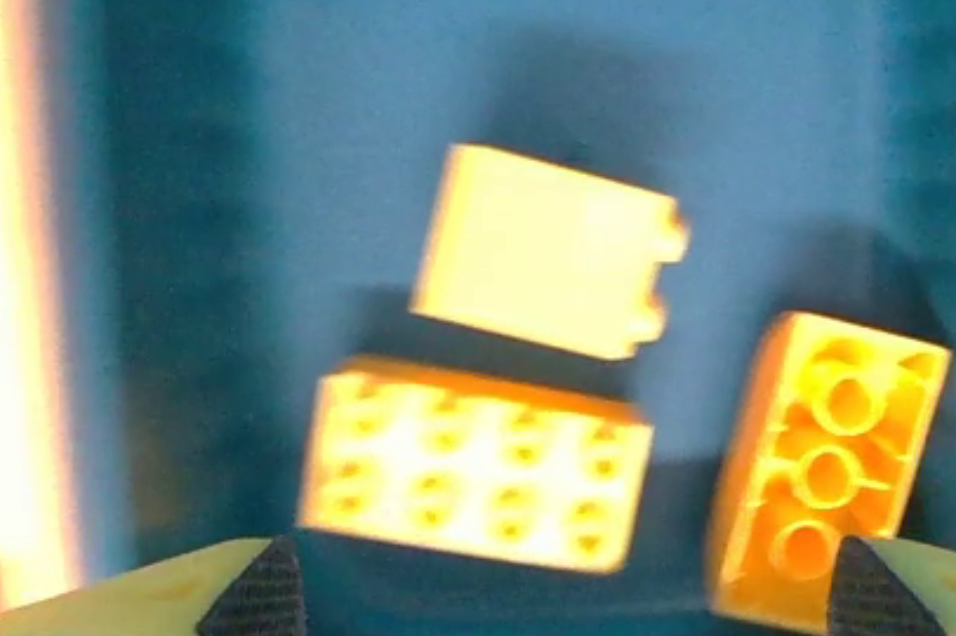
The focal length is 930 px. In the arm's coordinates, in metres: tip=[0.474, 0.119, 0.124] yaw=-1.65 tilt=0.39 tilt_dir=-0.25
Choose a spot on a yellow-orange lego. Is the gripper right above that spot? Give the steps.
Yellow-orange lego: at (839, 411)
Spot straight below the gripper: (527, 365)
Error right in the picture ~ 0.063 m
Error up in the picture ~ -0.008 m
Picture right, in the arm's axes = (cos(yaw), sin(yaw)) = (cos(-1.65), sin(-1.65)) = (-0.079, -0.997)
Picture up, in the arm's axes = (-sin(yaw), cos(yaw)) = (0.997, -0.079)
Move = error right * picture right + error up * picture up = 0.063 * (-0.079, -0.997) + (-0.008) * (0.997, -0.079) = (-0.013, -0.062) m
Goal = tip + move = (0.474, 0.119) + (-0.013, -0.062) = (0.461, 0.057) m
Distance to move = sqrt((-0.013)**2 + (-0.062)**2) = 0.063 m
Lined up (within 0.02 m)? 0.063 >= 0.02, so no
